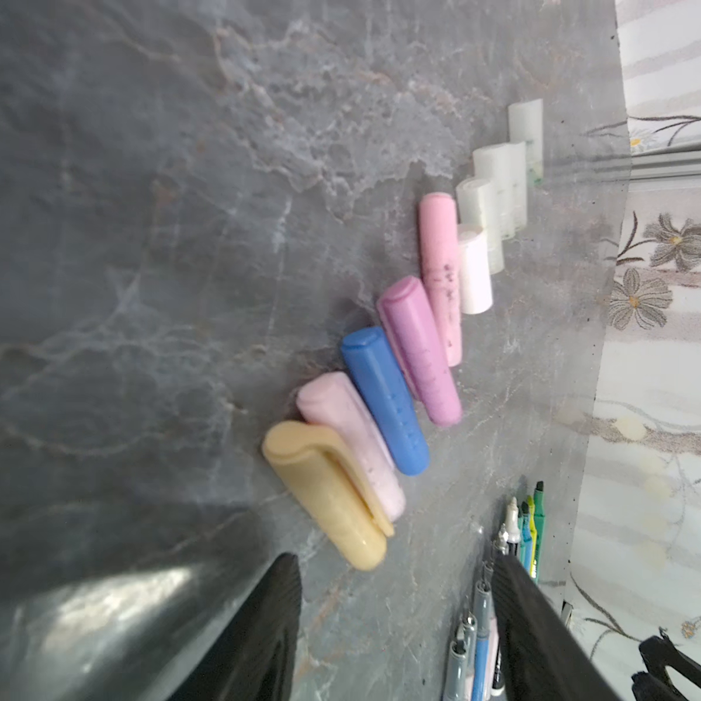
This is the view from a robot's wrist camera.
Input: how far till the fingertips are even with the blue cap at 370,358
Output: Estimated 34 millimetres.
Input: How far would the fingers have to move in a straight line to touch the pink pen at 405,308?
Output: My estimate: 64 millimetres.
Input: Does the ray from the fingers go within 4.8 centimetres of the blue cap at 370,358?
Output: Yes
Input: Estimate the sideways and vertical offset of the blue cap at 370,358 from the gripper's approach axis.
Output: The alignment correction needed for the blue cap at 370,358 in the end effector's frame is 6 millimetres to the left and 36 millimetres up.
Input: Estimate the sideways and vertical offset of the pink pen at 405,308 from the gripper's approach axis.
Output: Shift 4 millimetres to the right and 46 millimetres up.
